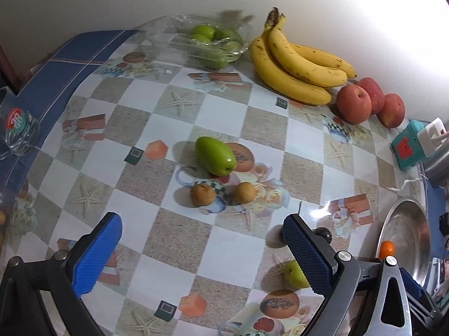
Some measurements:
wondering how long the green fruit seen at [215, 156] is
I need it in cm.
5.6 cm
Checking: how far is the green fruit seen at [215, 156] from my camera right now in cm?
21.9 cm
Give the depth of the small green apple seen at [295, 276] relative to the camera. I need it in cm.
15.9 cm
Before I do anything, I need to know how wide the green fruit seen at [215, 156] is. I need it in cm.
3.5 cm
